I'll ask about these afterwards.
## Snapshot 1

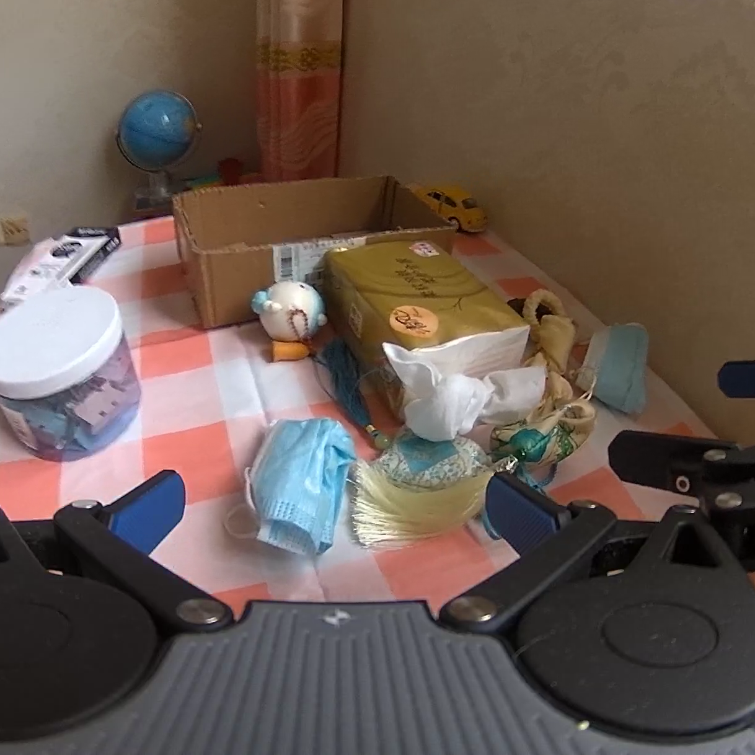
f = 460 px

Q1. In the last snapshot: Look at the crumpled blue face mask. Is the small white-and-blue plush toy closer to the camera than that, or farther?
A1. Farther

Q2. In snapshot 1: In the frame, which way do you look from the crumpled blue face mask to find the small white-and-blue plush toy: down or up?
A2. Up

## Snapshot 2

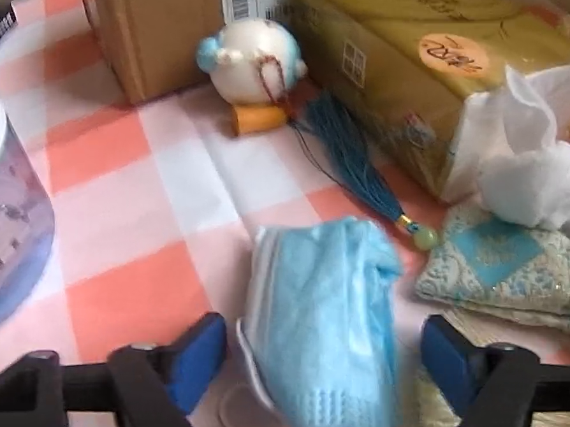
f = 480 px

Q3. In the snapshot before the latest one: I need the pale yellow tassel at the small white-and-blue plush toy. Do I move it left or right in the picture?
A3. Left

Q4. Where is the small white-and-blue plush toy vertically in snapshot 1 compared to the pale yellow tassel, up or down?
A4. Up

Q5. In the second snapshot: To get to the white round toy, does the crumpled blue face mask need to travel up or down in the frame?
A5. Up

